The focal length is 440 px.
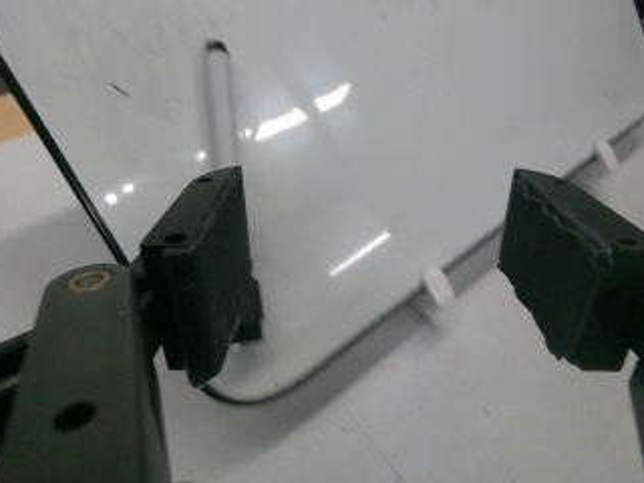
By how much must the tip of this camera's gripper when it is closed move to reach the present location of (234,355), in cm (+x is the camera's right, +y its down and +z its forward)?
(-4.7, 5.0, 7.2)

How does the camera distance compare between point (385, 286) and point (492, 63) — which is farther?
point (492, 63)

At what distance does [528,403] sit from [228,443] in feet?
0.483

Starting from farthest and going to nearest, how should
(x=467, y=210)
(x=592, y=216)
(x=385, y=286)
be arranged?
(x=467, y=210) → (x=385, y=286) → (x=592, y=216)

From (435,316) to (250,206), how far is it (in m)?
0.123

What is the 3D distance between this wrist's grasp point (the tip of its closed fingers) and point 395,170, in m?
0.116

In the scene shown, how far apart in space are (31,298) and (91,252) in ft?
0.128

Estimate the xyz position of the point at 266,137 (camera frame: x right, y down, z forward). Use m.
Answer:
(-0.023, -0.045, 0.190)

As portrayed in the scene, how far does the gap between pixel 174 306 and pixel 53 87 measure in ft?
0.403

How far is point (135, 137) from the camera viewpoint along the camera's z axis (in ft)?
0.556

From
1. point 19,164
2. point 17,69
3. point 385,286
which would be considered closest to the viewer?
point 17,69

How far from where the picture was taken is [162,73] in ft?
0.574

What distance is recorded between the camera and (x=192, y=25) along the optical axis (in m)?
0.180

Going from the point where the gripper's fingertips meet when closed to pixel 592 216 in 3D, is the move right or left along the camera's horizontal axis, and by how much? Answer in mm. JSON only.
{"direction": "right", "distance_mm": 42}

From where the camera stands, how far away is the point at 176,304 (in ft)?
0.266

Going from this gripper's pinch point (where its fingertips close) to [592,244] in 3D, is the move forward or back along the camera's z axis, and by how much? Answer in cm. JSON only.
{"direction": "back", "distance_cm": 2.9}

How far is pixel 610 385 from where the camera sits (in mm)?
218

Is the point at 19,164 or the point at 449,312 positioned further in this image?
the point at 19,164

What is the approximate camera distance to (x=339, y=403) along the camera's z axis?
21.4 cm

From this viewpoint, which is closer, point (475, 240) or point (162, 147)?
point (162, 147)

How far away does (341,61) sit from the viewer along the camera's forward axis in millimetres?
208

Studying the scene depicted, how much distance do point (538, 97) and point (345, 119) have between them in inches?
5.55

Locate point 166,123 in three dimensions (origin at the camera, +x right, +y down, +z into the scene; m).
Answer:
(-0.060, -0.046, 0.174)

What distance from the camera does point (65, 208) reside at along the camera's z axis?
0.955 feet

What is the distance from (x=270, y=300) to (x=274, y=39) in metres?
0.115

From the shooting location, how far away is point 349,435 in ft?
0.670

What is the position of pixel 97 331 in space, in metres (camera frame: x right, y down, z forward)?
(-0.033, 0.013, 0.067)
